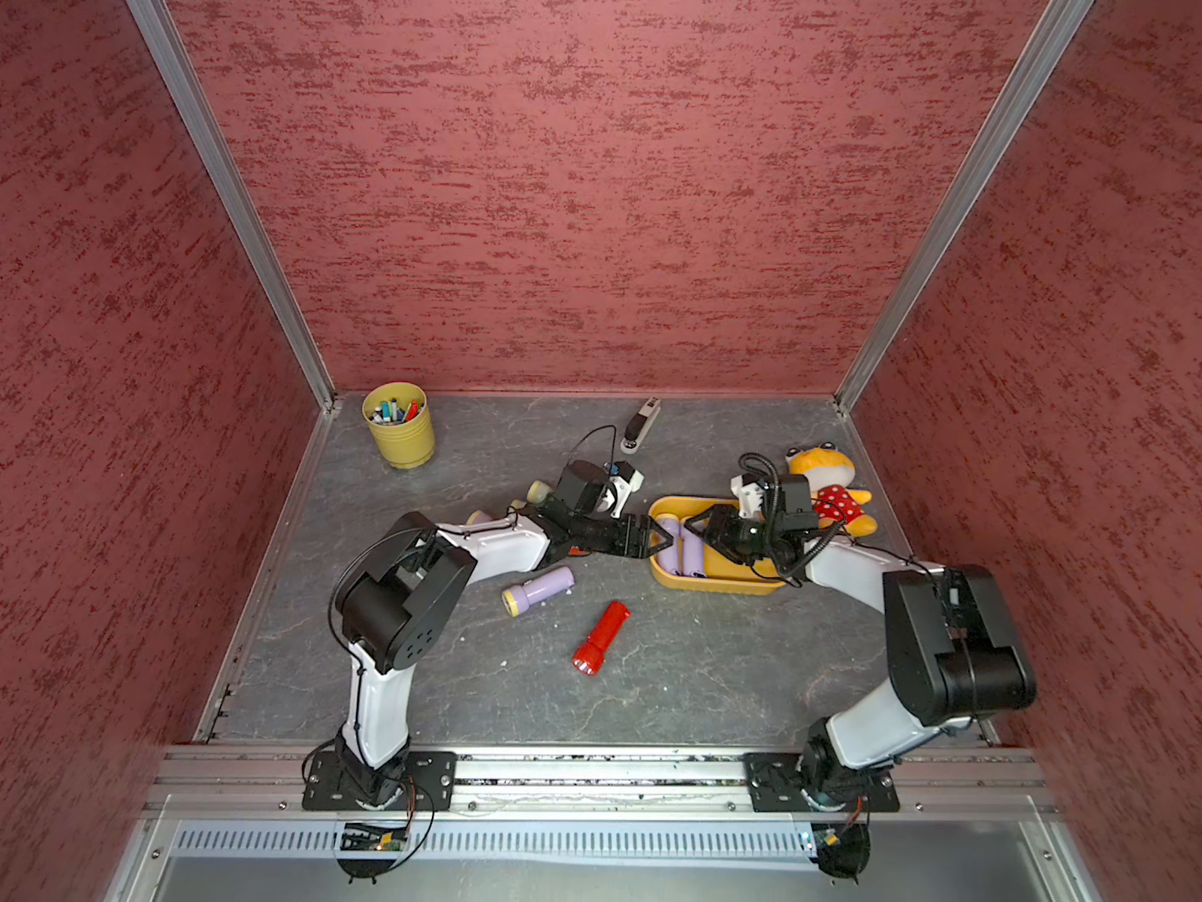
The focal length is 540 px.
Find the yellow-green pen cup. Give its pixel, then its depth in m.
(397, 413), 1.065 m
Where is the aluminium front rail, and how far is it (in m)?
(976, 787), 0.769 m
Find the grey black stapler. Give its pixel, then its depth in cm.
(635, 429), 111.5 cm
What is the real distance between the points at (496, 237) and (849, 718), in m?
0.883
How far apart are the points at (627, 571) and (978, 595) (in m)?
0.546
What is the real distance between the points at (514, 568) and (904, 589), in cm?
40.8
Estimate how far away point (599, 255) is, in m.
0.990
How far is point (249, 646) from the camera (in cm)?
89.9
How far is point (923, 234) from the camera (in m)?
0.962
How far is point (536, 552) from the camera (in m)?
0.684
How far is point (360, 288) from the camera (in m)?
1.056
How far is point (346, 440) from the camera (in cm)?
115.6
